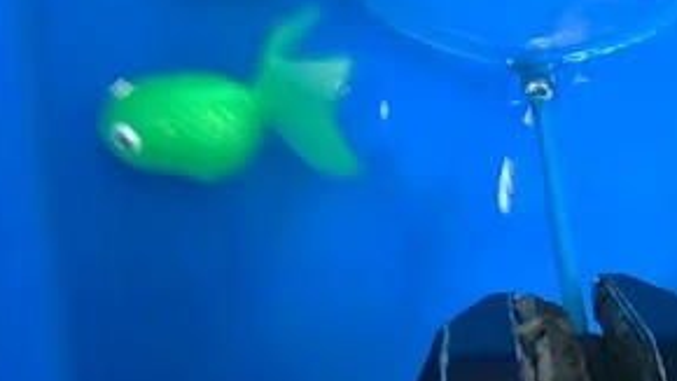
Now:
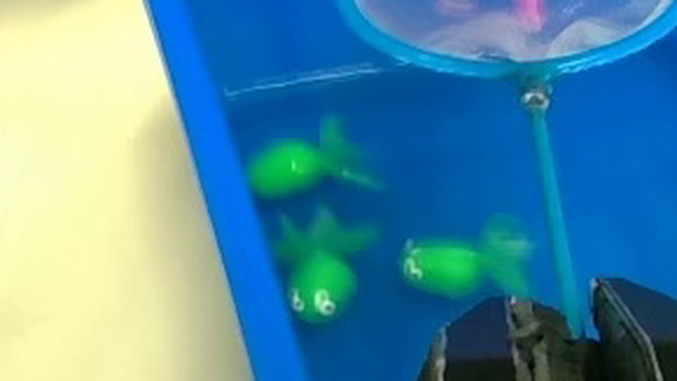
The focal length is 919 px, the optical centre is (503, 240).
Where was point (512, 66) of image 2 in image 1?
moved
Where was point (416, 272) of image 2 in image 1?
out of view
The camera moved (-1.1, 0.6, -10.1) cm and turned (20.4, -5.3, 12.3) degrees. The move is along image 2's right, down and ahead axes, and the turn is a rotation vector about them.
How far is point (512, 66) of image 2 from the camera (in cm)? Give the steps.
Match in image 1: it moved, so can't triangulate
Estimated depth ≈ 18.1 cm
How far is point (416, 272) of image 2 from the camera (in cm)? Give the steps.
Match in image 1: out of view, so can't triangulate
Estimated depth ≈ 26.3 cm
